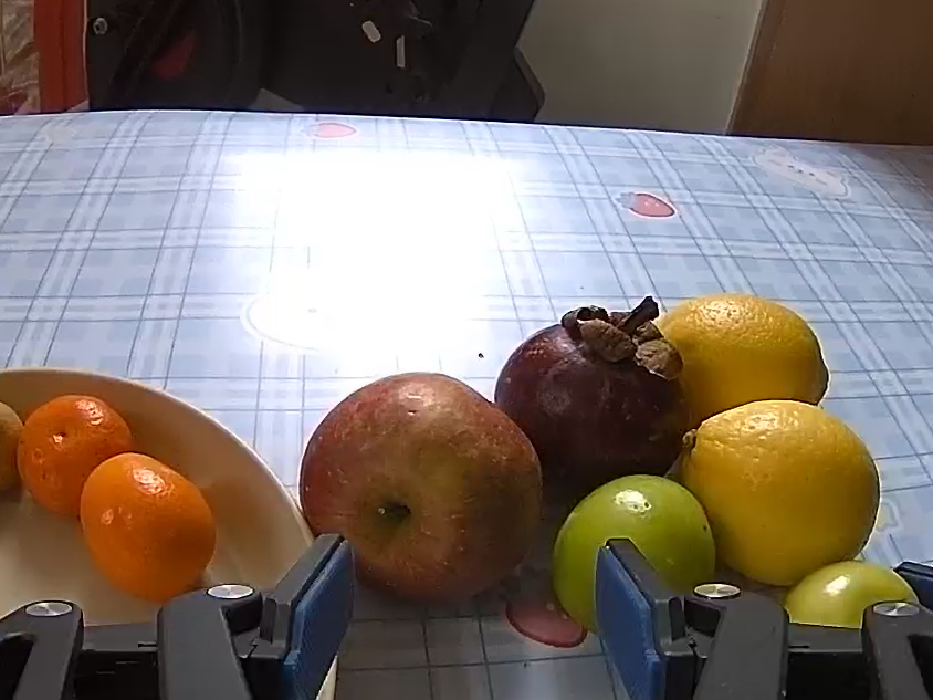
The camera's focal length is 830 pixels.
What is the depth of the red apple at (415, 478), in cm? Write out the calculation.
Actual size: about 6.3 cm
Edges: (338, 404), (511, 570)
Size in pixels = sqrt((511 - 338)^2 + (570 - 404)^2) = 240 px
Distance from the camera = focal length * actual size / size in pixels = 830 * 6.3 / 240 = 21.8 cm
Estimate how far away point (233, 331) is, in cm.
31.3
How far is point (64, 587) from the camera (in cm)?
21.4
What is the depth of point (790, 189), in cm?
46.5
